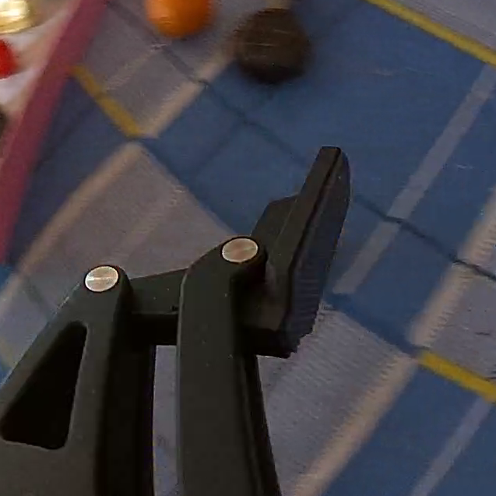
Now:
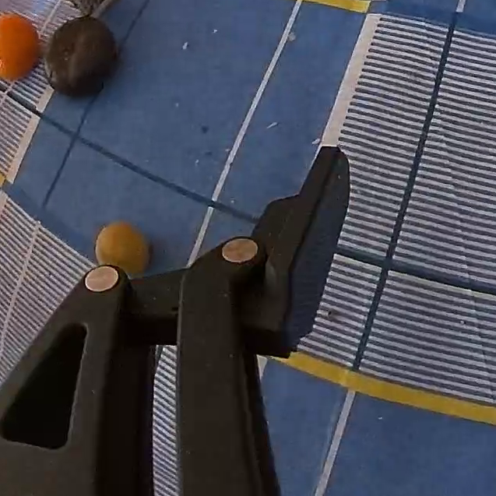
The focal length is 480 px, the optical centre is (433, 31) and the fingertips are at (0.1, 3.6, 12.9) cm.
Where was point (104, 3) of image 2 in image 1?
[299, 3]
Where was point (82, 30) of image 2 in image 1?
[284, 23]
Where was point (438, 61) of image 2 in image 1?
out of view
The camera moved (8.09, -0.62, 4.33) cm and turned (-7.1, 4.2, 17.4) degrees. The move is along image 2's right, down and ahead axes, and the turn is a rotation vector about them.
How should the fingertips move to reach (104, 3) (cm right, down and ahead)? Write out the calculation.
Same point in image 1: (299, 3)
Lens distortion: too large to triangulate
Depth ≈ 22.6 cm
Right of the camera ≈ -18.7 cm
Down from the camera ≈ -1.6 cm
Offset = (right, down, depth) - fingertips = (-18.7, -1.6, 22.6) - (0.1, 3.6, 12.9) = (-18.8, -5.2, 9.7) cm
Is that point where the fingertips would close? no
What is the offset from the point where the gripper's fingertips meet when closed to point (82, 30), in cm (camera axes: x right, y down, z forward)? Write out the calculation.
Same point in image 1: (284, 23)
Lens distortion: too large to triangulate
Depth ≈ 20.0 cm
Right of the camera ≈ -18.2 cm
Down from the camera ≈ 0.0 cm
Offset = (right, down, depth) - fingertips = (-18.2, 0.0, 20.0) - (0.1, 3.6, 12.9) = (-18.3, -3.6, 7.1) cm
Is that point where the fingertips would close? no
